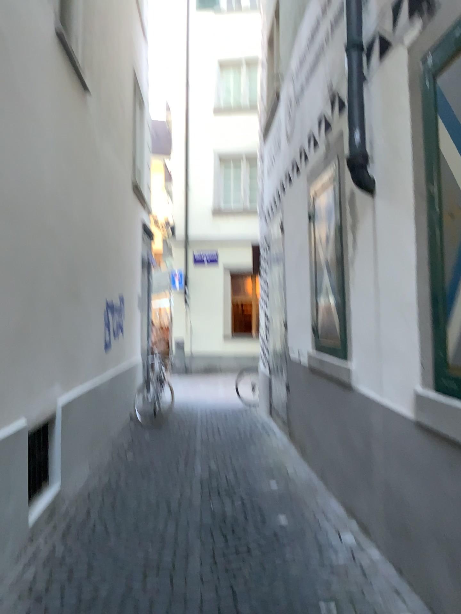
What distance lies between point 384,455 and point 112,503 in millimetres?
2092

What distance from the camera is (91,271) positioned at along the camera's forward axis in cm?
499

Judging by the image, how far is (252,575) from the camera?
9.11ft

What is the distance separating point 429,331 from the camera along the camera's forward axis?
7.72ft

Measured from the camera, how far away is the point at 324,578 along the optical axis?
8.89ft

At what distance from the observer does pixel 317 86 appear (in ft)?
14.0

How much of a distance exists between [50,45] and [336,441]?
11.8 feet

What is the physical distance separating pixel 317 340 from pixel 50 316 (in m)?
2.24

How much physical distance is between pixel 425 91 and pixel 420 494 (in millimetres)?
1841

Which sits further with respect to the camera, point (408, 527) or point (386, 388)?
point (386, 388)

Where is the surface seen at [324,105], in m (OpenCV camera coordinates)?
(0.74, -1.53, 4.01)

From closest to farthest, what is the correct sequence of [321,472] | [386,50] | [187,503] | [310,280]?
[386,50] < [187,503] < [321,472] < [310,280]

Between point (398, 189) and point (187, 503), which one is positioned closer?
point (398, 189)

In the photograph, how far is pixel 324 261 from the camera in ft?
13.8

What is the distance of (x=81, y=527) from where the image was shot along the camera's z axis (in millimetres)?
3322

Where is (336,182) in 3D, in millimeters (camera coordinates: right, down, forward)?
(790, -875, 3785)

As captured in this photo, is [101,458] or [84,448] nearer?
[84,448]

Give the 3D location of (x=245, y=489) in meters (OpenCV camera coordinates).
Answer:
(0.13, 1.57, 4.25)

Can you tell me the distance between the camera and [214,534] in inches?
131

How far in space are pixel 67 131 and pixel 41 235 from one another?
4.02ft

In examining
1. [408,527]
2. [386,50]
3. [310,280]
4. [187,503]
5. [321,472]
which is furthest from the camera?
[310,280]

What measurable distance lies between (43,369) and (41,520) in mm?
965

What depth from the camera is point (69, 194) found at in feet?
13.6
